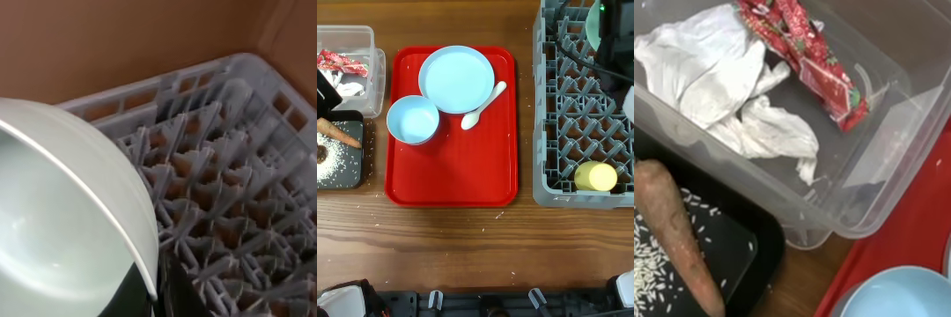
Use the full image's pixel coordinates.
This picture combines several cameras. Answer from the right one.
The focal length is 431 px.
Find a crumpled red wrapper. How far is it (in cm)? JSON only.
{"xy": [810, 47], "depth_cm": 33.9}
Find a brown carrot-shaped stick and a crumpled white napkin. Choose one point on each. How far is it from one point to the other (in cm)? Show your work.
Brown carrot-shaped stick: pixel (675, 235), depth ≈ 29.7 cm
Crumpled white napkin: pixel (713, 85), depth ≈ 32.7 cm
Offset across the image ≈ 11.5 cm
Depth offset = 32.7 - 29.7 = 3.0 cm
Distance = √(offset across the image² + depth offset²) = √(11.5² + 3.0²) = 11.9 cm
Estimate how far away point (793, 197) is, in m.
0.248
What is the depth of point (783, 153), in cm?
33.1
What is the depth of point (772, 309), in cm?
33.5
